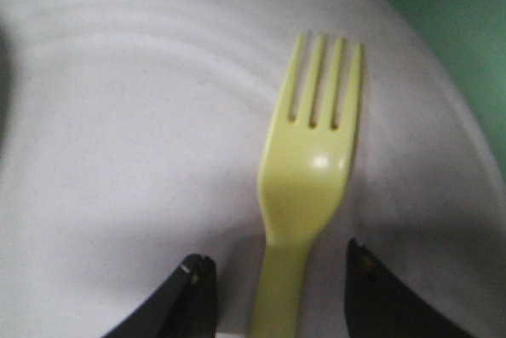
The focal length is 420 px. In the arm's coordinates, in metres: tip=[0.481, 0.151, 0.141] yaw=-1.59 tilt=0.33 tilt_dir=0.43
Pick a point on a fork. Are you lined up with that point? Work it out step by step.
Fork: pixel (298, 212)
Spot straight below the gripper: (282, 279)
Error right in the picture ≈ 0.006 m
Error up in the picture ≈ 0.020 m
Picture right, in the arm's axes = (cos(yaw), sin(yaw)) = (cos(-1.59), sin(-1.59)) = (-0.019, -1.000)
Picture up, in the arm's axes = (-sin(yaw), cos(yaw)) = (1.000, -0.019)
Move = error right * picture right + error up * picture up = 0.006 * (-0.019, -1.000) + 0.020 * (1.000, -0.019) = (0.020, -0.006) m
Goal = tip + move = (0.481, 0.151) + (0.020, -0.006) = (0.501, 0.145) m
Length of the move = sqrt(0.020^2 + (-0.006)^2) = 0.021 m
Lined up (within 0.02 m)? 0.021 >= 0.02, so no
